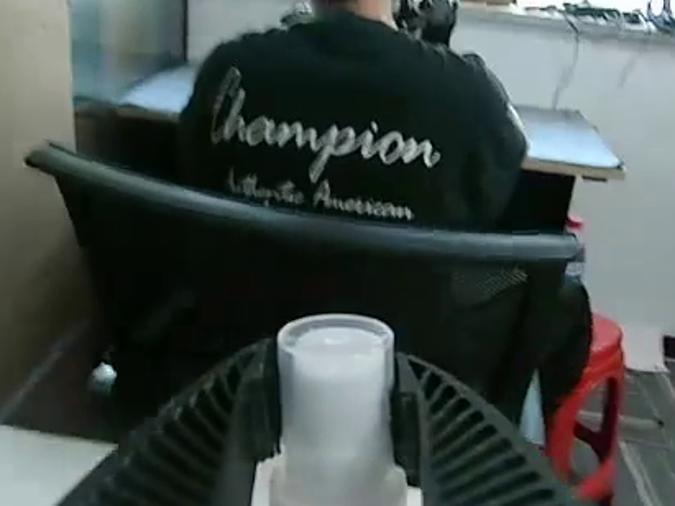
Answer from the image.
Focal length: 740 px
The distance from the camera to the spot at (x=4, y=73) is one hundred thirty centimetres.
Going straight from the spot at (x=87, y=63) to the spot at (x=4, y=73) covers thirty-two centimetres.
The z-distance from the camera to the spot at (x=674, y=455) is one hundred eighty-two centimetres.
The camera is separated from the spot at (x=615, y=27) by two hundred two centimetres.
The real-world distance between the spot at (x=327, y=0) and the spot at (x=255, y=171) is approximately twenty-three centimetres.
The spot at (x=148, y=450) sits ten centimetres from the camera.
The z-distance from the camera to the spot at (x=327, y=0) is ninety-one centimetres.
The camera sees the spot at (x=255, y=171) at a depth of ninety centimetres.
